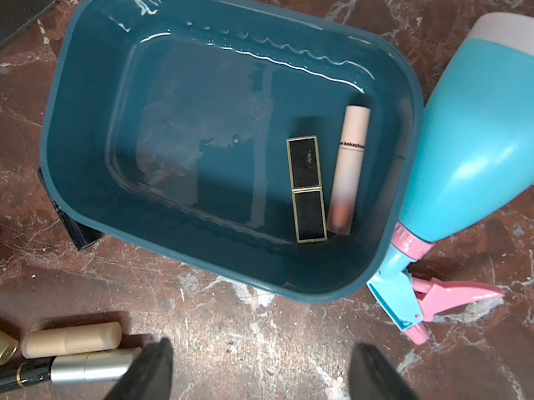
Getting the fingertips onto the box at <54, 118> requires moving one hundred forty-six millimetres left, three millimetres up and one hundred sixty-nine millimetres forward.
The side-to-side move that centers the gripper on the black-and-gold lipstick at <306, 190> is thirty-four millimetres right.
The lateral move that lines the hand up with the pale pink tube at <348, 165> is sixty-six millimetres right.
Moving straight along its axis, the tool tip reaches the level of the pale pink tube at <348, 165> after one hundred sixty-nine millimetres.
